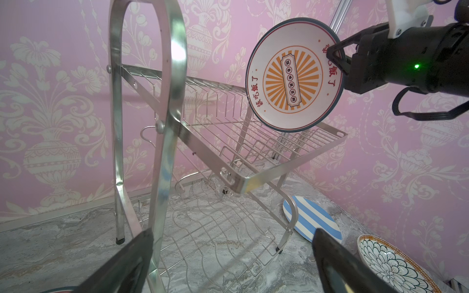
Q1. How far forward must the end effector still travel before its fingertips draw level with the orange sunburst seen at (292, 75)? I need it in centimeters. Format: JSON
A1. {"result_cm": 30.2}

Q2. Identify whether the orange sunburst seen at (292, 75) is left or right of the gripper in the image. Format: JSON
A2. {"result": "right"}

